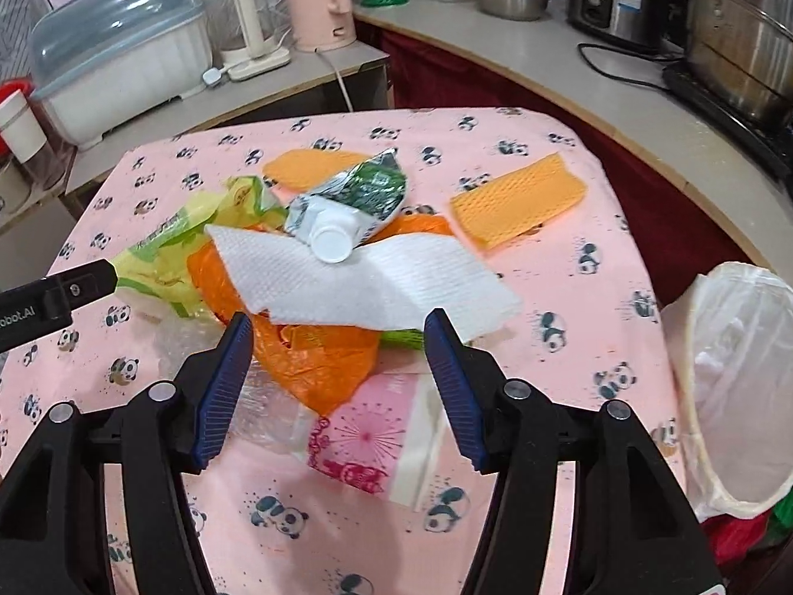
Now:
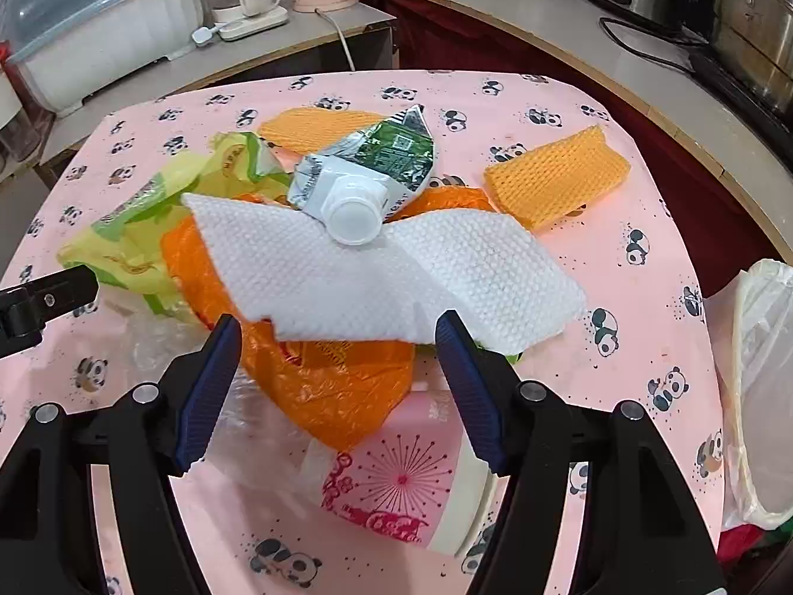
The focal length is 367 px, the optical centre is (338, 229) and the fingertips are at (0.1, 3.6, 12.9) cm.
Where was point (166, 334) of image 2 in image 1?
[191, 332]
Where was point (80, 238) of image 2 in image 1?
[117, 259]
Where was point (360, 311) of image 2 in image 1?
[333, 307]
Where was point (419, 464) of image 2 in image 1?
[379, 425]
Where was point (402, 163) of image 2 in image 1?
[378, 197]
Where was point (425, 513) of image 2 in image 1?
[384, 465]
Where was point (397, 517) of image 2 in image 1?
[364, 469]
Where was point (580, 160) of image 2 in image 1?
[538, 186]
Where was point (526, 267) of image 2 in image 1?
[468, 277]
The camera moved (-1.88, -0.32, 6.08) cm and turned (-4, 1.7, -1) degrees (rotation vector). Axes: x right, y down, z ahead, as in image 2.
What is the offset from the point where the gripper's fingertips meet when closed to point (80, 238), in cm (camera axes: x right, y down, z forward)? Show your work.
In image 1: (117, 259)
Lens distortion: too large to triangulate
Depth ≈ 19.7 cm
Right of the camera ≈ -17.0 cm
Down from the camera ≈ 0.6 cm
Offset = (right, down, depth) - fingertips = (-17.0, 0.6, 19.7) - (0.1, 3.6, 12.9) = (-17.1, -3.0, 6.8) cm
Between the fingers? no
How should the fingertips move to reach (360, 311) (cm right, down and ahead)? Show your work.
In image 1: (333, 307)
Lens distortion: small
Corrected for the turn = (333, 307) rotated by (4, -1.7, 1) degrees = (321, 280)
Shift in x = 321 - 360 = -39 px
Pixels from centre = 321 - 338 = -17 px
Depth = (focal length × move right - pixels from centre × move ahead) / shift = (367 × (-1.88) - (-17) × 6.08) / (-39) = (-689.96 - (-103.36)) / (-39) = -586.6 / (-39) = 15.0 cm
Right of the camera = (x - centre x) × depth / focal length = (360 - 338) × 15.0 / 367 = 0.9 cm
Down from the camera = (y - centre y) × depth / focal length = (311 - 229) × 15.0 / 367 = 3.4 cm
Offset = (right, down, depth) - fingertips = (0.9, 3.4, 15.0) - (0.1, 3.6, 12.9) = (0.8, -0.2, 2.1) cm
Between the fingers? no
